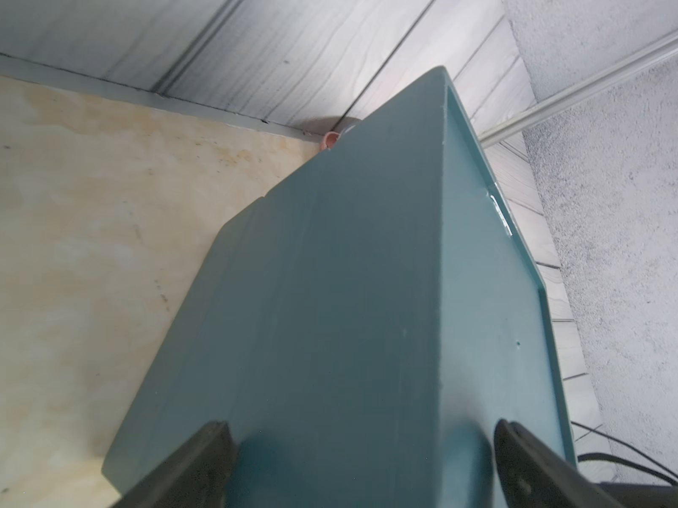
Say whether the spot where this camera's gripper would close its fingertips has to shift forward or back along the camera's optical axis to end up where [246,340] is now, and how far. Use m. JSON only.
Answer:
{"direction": "forward", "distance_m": 0.037}

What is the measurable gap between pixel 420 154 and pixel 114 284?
21.9 centimetres

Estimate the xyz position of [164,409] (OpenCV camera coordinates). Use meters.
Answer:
(-0.095, 0.079, 0.156)

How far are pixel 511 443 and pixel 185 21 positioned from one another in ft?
1.008

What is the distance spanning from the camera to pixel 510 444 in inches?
3.05

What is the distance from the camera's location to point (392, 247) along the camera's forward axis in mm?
98

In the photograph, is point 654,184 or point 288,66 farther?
point 654,184

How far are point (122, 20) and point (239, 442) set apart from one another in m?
0.265

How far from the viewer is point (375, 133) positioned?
14.4cm

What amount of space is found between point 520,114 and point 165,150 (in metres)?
0.725

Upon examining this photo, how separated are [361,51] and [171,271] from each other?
0.286 metres

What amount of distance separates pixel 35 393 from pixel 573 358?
922mm

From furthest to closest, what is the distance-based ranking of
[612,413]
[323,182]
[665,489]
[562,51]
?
[612,413] → [562,51] → [665,489] → [323,182]

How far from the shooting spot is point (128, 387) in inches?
7.76

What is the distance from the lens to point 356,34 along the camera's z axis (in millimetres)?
298

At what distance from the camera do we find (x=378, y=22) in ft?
0.965

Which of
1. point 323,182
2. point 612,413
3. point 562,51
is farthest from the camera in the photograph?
point 612,413

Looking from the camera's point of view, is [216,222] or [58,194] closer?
[58,194]

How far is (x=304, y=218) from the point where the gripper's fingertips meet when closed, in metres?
0.095

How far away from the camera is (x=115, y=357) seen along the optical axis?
7.75 inches

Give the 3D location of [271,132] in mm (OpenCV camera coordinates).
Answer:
(-82, -140, 364)

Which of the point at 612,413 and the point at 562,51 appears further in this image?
the point at 612,413

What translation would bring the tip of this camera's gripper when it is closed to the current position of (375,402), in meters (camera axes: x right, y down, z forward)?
(0.005, -0.018, -0.020)

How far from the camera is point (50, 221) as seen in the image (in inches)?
7.58

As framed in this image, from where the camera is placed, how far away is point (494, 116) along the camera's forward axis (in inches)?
25.14

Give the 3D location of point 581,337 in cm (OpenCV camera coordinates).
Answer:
(59.3, 19.2, 65.9)

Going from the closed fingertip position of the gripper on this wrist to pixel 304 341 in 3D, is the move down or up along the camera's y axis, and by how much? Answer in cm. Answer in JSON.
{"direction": "up", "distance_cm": 2.4}
